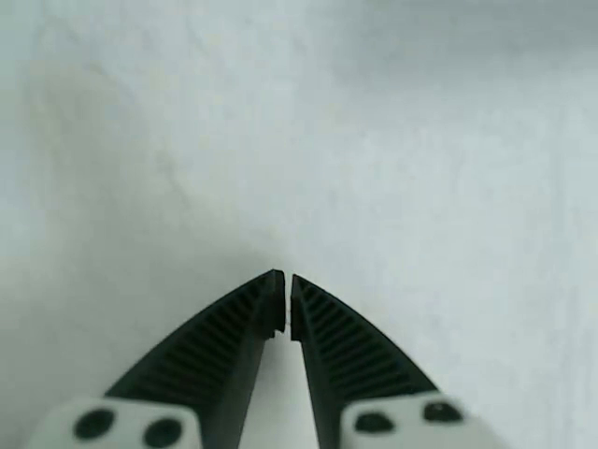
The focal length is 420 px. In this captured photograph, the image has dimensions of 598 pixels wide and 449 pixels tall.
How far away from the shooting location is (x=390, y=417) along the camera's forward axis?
0.247 ft

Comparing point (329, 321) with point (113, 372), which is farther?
point (113, 372)

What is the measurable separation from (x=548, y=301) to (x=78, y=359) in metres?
0.15

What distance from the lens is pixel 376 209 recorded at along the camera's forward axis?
0.463ft

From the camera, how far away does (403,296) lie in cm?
13.8

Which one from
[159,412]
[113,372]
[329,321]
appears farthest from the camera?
[113,372]

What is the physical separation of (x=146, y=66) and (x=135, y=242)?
0.202ft

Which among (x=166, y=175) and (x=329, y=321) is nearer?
(x=329, y=321)

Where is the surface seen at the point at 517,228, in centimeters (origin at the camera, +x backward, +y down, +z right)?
(-13.9, 0.1, 6.9)

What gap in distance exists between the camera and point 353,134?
144mm

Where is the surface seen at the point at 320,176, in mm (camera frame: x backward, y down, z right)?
(-143, -16, 4)

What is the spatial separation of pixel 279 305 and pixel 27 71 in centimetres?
12.2

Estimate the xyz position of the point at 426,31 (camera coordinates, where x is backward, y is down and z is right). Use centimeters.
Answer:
(-14.7, -6.7, 4.1)

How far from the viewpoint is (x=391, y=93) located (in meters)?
0.14

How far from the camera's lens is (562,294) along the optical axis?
0.448 ft

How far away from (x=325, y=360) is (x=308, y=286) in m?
0.03

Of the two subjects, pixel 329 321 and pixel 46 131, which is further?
pixel 46 131

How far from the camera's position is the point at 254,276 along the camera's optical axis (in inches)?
5.50

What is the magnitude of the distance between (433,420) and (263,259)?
0.08 meters

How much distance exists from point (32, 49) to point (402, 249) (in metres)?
0.15

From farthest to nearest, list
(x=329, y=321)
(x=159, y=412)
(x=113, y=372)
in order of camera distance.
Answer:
1. (x=113, y=372)
2. (x=329, y=321)
3. (x=159, y=412)

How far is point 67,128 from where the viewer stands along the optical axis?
5.76 inches

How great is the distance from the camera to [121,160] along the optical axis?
14.5 cm
